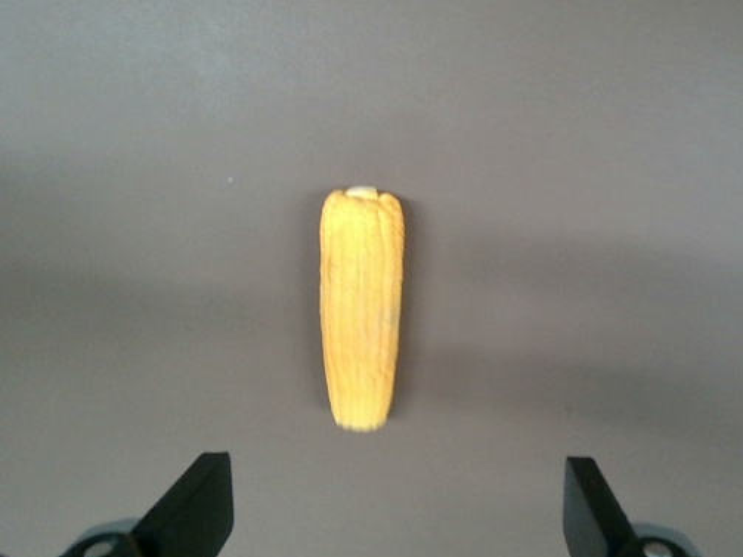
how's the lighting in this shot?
dim and soft, with faint shadows
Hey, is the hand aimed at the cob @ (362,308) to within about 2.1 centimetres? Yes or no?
No.
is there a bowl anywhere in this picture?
no, there's no bowl in view.
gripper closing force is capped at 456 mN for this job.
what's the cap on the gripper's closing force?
the closing force is capped at 456 mN.
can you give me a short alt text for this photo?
a yellow corn cob lying on a plain grey surface between two dark gripper fingers.
